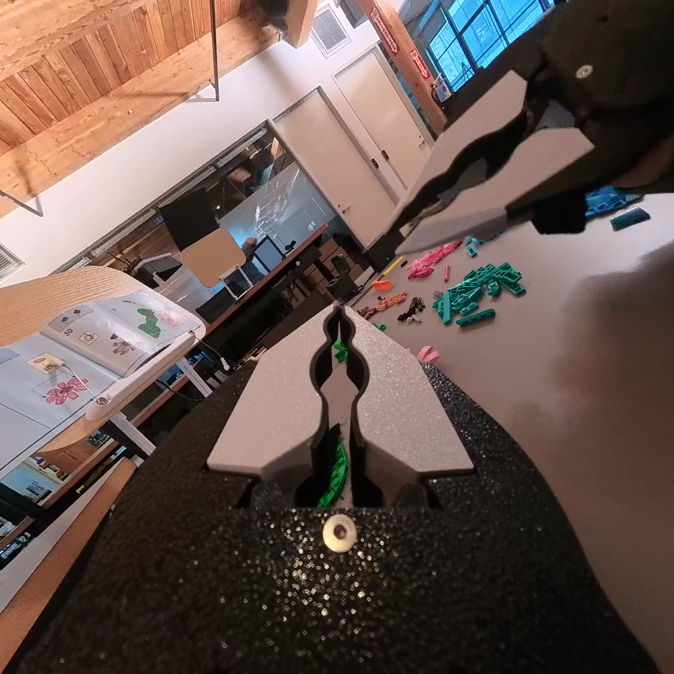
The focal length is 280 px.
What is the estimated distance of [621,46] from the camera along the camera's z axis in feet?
0.406

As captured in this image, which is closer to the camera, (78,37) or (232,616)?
(232,616)

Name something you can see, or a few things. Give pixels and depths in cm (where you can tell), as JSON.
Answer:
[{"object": "bright green studded base plate", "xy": [336, 470], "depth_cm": 21.7}, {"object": "open instruction booklet", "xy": [91, 350], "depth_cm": 39.1}, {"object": "grey table", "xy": [547, 474]}]

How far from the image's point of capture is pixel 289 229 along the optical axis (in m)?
4.051

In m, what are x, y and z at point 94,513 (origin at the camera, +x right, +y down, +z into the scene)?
(-0.362, 0.264, 0.423)

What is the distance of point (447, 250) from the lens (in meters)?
0.430

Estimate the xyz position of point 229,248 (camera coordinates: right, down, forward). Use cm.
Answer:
(-63.4, -52.4, 167.1)

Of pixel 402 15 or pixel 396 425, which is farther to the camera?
pixel 402 15

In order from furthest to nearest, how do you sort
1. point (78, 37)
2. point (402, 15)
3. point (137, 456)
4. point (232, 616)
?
1. point (402, 15)
2. point (78, 37)
3. point (137, 456)
4. point (232, 616)

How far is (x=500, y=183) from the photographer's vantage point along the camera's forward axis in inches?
5.81

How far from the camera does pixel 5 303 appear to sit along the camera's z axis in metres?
0.381

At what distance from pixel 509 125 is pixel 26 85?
420.5 centimetres

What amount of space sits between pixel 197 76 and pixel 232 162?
0.926 m

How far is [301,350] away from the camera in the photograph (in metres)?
0.102

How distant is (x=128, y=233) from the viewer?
3419mm

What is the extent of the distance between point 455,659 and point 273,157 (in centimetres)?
469.9

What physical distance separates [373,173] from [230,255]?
367.1cm

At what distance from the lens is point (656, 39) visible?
4.65 inches
